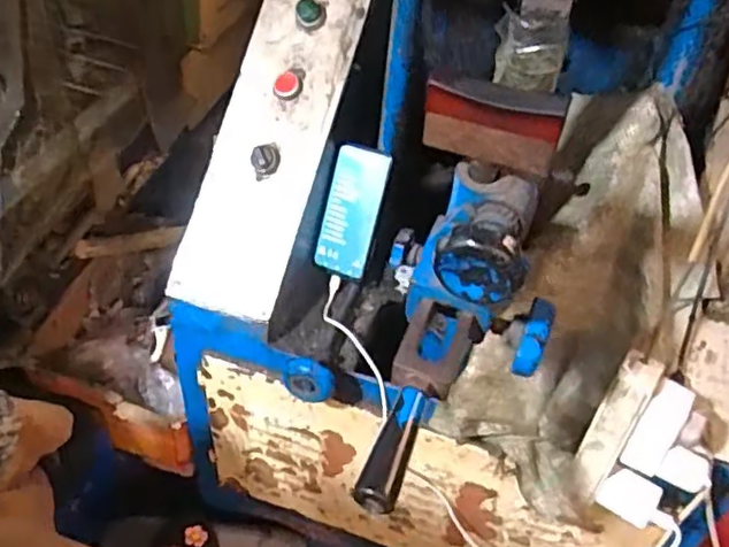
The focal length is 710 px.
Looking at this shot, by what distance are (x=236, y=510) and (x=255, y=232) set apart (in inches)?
20.44

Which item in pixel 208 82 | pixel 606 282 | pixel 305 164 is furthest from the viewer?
pixel 208 82

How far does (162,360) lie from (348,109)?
1.709 feet

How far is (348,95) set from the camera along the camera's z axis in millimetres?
839

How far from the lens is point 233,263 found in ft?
2.691

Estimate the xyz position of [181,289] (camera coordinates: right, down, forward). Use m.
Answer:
(-0.211, 0.018, 0.815)

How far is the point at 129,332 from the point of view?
3.601 feet

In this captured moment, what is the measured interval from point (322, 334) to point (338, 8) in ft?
1.261

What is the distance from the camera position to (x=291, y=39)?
0.849 metres

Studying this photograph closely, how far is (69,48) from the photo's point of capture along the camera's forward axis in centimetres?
112.6

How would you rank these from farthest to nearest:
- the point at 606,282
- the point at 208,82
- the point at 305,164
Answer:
the point at 208,82, the point at 305,164, the point at 606,282

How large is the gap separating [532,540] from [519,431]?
215mm

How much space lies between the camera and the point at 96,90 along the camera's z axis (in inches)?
42.20

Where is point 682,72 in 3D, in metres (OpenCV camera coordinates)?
(0.300, -0.189, 0.670)

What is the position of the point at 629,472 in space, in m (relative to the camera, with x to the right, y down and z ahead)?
(0.261, 0.197, 0.700)

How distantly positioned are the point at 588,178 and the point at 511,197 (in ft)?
0.944

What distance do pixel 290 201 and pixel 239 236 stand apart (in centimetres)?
7.1

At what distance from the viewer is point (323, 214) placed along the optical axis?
2.863 feet

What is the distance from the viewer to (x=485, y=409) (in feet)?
2.399

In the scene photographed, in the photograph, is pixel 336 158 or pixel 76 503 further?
pixel 76 503

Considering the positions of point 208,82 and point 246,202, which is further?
point 208,82

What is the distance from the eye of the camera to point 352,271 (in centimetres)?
86.3

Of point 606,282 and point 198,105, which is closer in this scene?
point 606,282
